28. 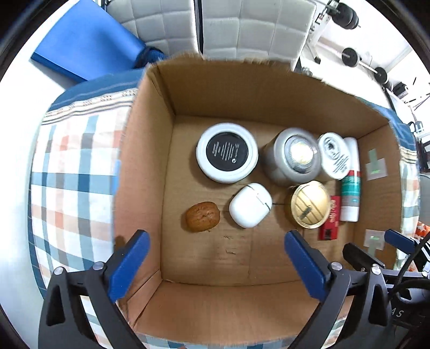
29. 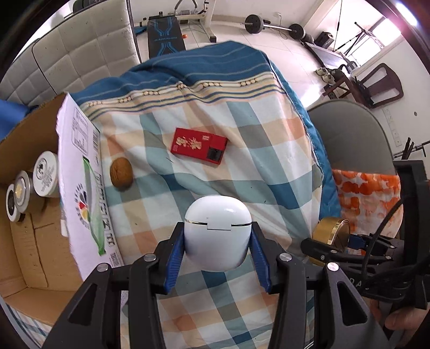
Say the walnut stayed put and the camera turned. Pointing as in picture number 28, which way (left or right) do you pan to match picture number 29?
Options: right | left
right
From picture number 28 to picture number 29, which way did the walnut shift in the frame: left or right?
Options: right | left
left
